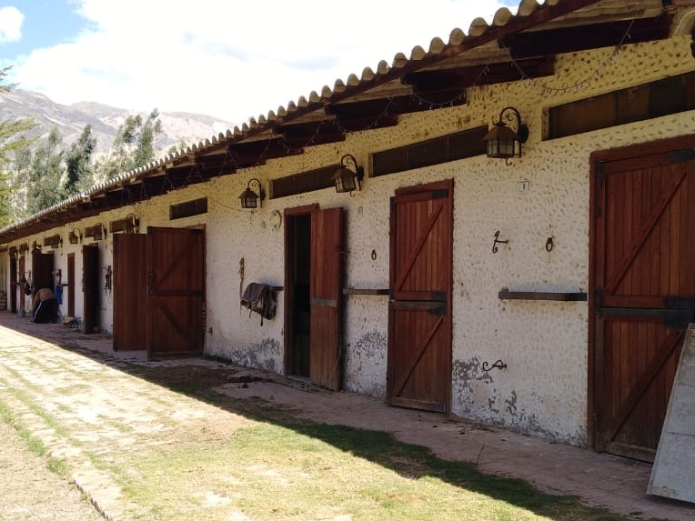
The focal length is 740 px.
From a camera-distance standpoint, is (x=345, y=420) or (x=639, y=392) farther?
(x=345, y=420)

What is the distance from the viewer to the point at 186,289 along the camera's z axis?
1330 cm

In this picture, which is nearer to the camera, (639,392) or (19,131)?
(639,392)

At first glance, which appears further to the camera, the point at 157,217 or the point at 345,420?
the point at 157,217

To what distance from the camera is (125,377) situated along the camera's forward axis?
10.6 meters

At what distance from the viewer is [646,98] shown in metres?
5.39

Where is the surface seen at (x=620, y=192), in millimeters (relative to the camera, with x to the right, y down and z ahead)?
(2092, -523, 5552)

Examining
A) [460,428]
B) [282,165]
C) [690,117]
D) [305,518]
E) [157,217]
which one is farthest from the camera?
[157,217]

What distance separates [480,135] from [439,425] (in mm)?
2771

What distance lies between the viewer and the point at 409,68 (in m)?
5.75

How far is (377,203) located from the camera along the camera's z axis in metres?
8.57

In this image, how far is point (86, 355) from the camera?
45.4ft

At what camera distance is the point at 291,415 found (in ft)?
24.7

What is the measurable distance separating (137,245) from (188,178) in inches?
77.4

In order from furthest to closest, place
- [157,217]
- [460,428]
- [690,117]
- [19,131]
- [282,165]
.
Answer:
1. [19,131]
2. [157,217]
3. [282,165]
4. [460,428]
5. [690,117]

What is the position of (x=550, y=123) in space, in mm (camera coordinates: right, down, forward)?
(1736, -1168, 6269)

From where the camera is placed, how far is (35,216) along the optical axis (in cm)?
2018

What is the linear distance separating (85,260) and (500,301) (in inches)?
583

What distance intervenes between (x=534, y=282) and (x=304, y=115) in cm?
289

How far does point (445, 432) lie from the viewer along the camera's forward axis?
6586mm

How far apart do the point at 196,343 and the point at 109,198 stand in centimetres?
412

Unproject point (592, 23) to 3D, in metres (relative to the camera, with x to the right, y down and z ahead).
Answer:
(1.67, -1.61, 5.02)

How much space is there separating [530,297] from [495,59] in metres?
1.95
